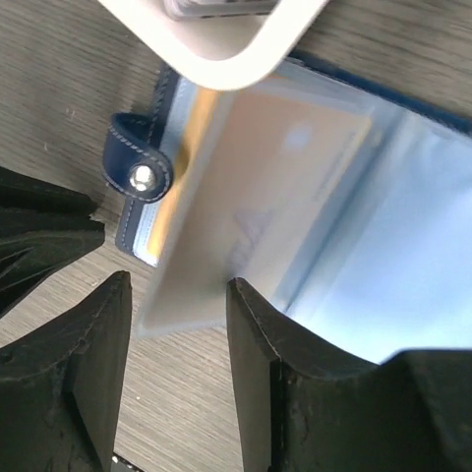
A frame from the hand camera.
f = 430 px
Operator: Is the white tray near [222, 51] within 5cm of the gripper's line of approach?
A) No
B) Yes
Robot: A
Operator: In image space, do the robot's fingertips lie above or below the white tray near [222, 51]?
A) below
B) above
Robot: A
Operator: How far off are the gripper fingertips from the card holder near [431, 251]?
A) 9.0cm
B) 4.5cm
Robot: A
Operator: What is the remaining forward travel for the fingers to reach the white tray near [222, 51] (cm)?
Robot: 0.9cm.
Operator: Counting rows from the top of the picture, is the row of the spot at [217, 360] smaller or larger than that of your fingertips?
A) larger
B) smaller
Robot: A
